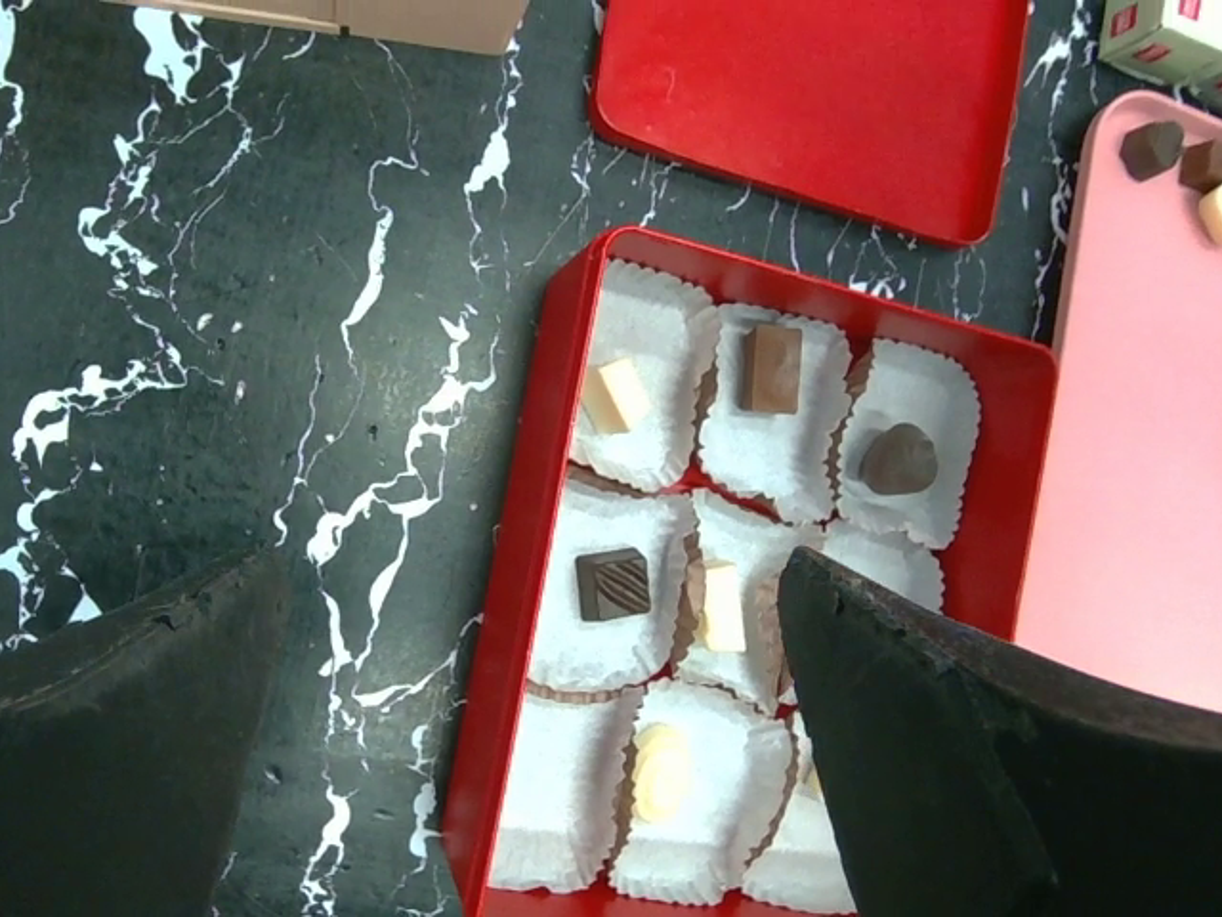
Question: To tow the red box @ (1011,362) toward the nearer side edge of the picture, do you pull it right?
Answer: Yes.

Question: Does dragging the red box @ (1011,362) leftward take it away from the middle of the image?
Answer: No.

